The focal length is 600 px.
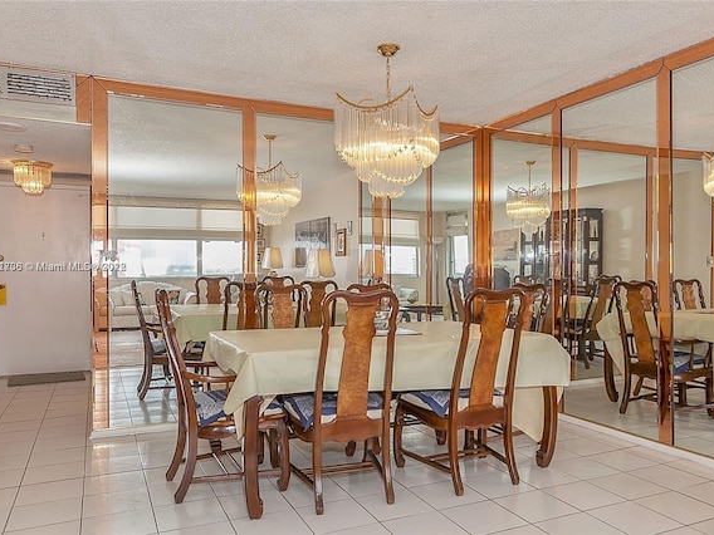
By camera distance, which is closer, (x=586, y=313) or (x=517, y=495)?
(x=517, y=495)

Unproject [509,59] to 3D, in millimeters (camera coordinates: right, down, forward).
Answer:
(1015, -1382, 3991)

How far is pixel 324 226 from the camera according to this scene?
210 inches

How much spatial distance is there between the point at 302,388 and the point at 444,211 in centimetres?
329

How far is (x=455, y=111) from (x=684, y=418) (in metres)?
3.02

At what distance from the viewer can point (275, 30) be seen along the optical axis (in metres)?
3.50

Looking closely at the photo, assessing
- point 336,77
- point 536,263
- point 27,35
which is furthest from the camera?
point 536,263

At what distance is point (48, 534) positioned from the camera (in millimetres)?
2709

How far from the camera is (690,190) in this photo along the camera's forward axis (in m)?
3.80

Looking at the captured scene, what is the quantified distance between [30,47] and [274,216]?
2.02 meters

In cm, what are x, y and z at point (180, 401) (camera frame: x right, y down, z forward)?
(-92, 70, 318)

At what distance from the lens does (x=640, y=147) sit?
4.16m

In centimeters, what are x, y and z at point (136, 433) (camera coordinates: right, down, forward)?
(-158, 119, 435)

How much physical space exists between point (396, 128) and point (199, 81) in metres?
1.66

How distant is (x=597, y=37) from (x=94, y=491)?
386 centimetres

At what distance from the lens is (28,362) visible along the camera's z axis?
675 cm

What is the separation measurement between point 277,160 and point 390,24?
6.09 ft

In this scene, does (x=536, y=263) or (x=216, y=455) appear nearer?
(x=216, y=455)

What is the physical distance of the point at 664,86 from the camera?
13.0 ft

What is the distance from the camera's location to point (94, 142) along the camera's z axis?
437 cm

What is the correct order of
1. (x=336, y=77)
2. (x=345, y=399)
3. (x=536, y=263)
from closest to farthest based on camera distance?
(x=345, y=399)
(x=336, y=77)
(x=536, y=263)

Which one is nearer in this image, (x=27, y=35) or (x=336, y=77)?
(x=27, y=35)

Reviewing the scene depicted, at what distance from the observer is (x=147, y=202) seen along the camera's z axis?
4680mm
